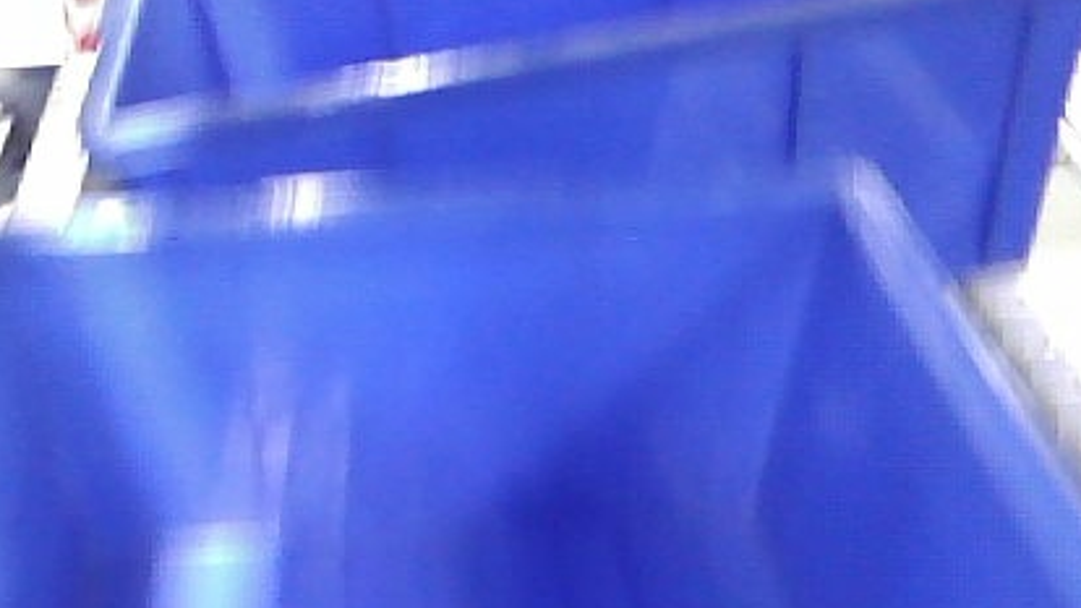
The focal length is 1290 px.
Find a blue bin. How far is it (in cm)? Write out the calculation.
Pixel: (873, 71)
Edges: (95, 88), (1064, 88)
Size in the image = 1064 - 95 = 969 px
Actual size ≈ 45.7 cm
Depth = focal length * actual size / size in the image = 1290 * 45.7 / 969 = 60.8 cm
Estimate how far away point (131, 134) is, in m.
0.585
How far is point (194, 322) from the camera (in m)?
0.522
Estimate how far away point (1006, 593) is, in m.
0.373
